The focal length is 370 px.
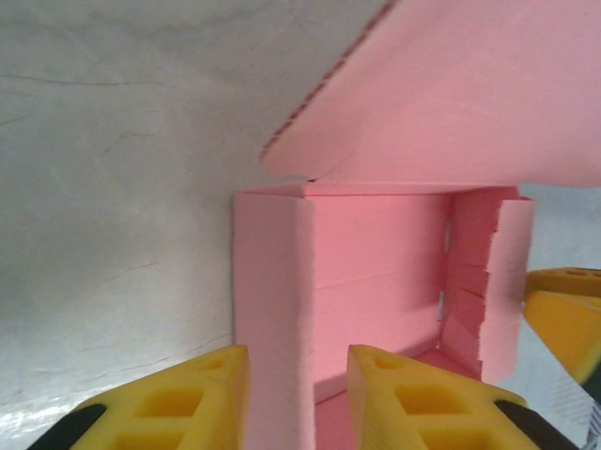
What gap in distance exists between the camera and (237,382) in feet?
0.25

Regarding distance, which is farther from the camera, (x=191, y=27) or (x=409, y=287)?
(x=409, y=287)

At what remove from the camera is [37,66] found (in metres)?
0.10

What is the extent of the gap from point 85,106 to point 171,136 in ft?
0.08

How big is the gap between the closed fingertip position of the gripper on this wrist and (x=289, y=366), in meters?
0.02

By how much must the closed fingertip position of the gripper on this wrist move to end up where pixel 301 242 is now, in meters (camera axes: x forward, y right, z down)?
(0.012, 0.001, -0.031)

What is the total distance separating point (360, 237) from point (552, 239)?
0.27 m

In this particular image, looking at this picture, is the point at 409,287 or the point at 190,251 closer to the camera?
the point at 190,251

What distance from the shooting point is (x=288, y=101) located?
5.67 inches

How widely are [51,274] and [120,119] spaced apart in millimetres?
49

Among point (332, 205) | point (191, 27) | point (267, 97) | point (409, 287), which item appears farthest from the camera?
point (409, 287)

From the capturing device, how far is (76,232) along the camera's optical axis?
4.15 inches

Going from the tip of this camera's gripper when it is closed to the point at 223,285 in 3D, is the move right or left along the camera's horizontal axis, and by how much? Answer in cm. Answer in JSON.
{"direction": "left", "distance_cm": 2.7}

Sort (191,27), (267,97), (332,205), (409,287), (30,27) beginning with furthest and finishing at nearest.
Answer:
(409,287) > (332,205) > (267,97) > (191,27) > (30,27)

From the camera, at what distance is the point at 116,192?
0.363 feet

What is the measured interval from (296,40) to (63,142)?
0.09 m

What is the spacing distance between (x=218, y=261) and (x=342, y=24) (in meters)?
0.11

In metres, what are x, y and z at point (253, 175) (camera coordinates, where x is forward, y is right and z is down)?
(0.139, -0.016, -0.019)

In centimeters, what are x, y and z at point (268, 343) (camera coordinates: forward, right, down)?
(12.1, -0.9, 3.9)

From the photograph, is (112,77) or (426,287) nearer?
(112,77)

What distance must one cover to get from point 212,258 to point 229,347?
0.05m

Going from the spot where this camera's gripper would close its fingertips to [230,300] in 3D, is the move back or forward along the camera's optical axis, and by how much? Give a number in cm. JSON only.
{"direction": "forward", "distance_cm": 4.7}

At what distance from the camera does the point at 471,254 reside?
20.3cm

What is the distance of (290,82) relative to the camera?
0.470 ft

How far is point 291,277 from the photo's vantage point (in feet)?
0.35

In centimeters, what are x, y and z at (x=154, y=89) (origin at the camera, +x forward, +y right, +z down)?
(11.3, -4.3, -4.2)

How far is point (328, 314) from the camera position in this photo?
0.563ft
